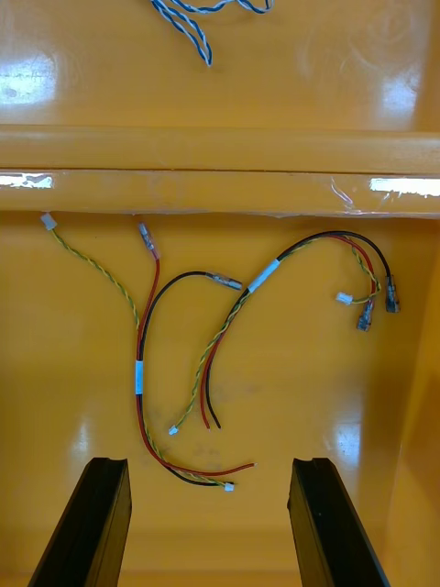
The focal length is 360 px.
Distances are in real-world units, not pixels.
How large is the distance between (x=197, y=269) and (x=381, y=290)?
11.1 cm

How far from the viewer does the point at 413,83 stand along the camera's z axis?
18.7 centimetres

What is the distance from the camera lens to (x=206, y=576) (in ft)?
0.89

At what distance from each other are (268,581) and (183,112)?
328 mm

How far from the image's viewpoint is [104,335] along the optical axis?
221mm

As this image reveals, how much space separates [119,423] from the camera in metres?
0.24

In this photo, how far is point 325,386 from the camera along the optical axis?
0.23 metres

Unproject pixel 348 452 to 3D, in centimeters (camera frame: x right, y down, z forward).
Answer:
(9.4, 11.0, 24.7)

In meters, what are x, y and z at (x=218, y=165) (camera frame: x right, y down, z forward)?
(0.002, -0.048, 0.136)

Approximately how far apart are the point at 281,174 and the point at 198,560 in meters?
0.28

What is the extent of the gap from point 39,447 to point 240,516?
0.15 m

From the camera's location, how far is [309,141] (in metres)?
0.14

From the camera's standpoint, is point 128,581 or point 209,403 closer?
point 209,403

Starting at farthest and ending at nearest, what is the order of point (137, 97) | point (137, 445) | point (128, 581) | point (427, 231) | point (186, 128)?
point (128, 581), point (137, 445), point (427, 231), point (137, 97), point (186, 128)

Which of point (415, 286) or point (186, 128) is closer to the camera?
point (186, 128)

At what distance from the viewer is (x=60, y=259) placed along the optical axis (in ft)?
0.68

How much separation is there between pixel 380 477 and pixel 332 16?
28.4cm

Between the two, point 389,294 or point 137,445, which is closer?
point 389,294

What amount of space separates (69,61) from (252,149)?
0.12 m

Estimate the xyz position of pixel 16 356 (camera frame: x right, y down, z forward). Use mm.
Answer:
(-121, 39, 224)

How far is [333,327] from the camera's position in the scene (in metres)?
0.22

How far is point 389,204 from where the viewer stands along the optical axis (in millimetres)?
141

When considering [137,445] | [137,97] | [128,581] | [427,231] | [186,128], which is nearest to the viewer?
[186,128]
